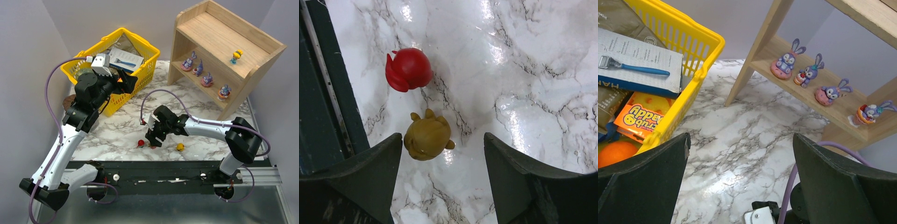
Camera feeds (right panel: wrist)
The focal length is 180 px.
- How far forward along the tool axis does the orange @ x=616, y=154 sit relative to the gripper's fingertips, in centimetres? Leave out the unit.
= 9.4
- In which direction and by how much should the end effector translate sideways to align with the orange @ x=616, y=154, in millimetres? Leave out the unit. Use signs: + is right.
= -264
